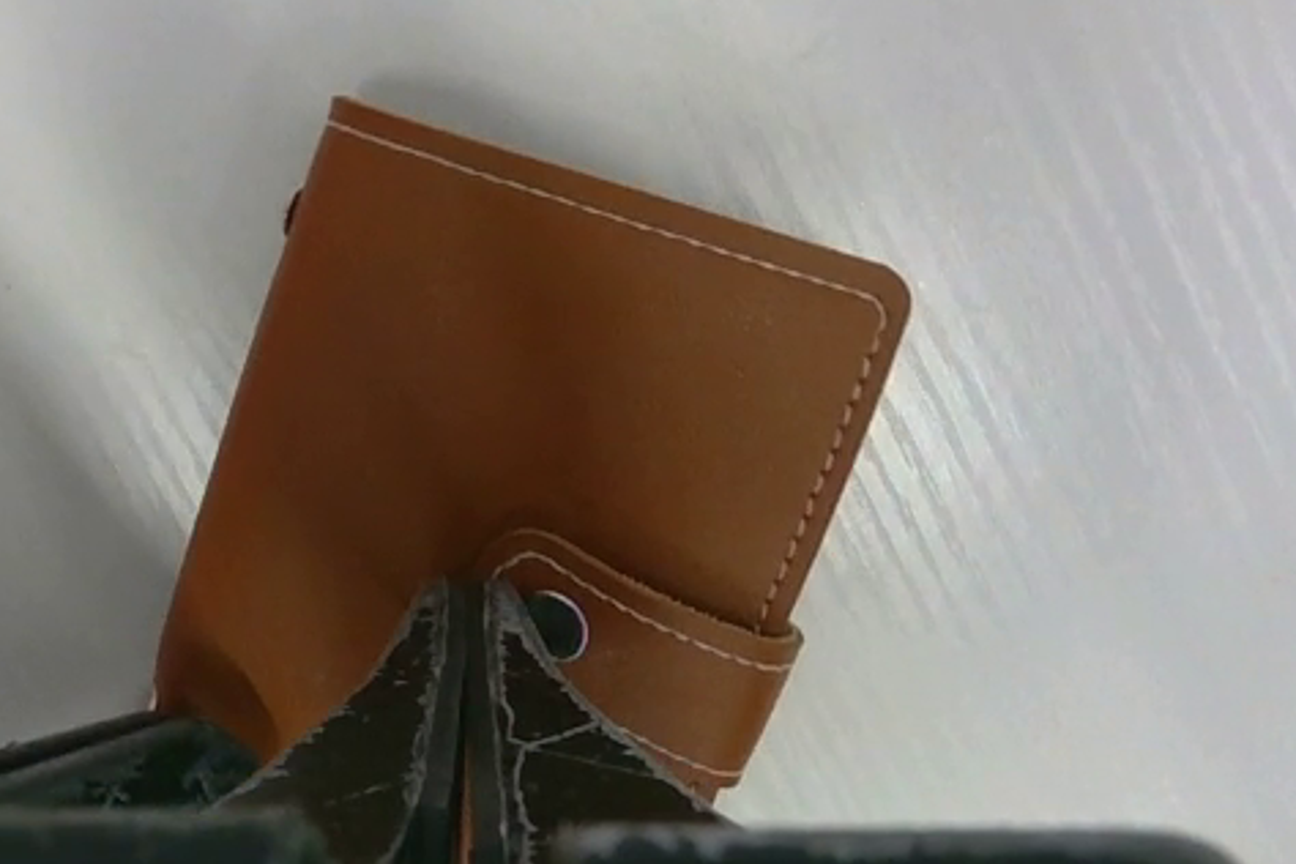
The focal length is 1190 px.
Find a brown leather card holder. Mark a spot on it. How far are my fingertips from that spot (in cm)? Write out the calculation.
Where the fingertips would meet: pixel (462, 602), depth ≈ 15.0 cm
Brown leather card holder: pixel (564, 375), depth ≈ 14.6 cm
Forward = object depth − fingertip depth = 14.6 − 15.0 = -0.4 cm
Right of the fingertips ≈ 1.3 cm
Down from the fingertips ≈ -2.8 cm
Total distance = √(forward² + right² + down²) = √((-0.4)² + 1.3² + (-2.8)²) = 3.1 cm
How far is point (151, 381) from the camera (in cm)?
16.5
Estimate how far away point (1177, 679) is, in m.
0.160
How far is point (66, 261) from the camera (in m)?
0.162
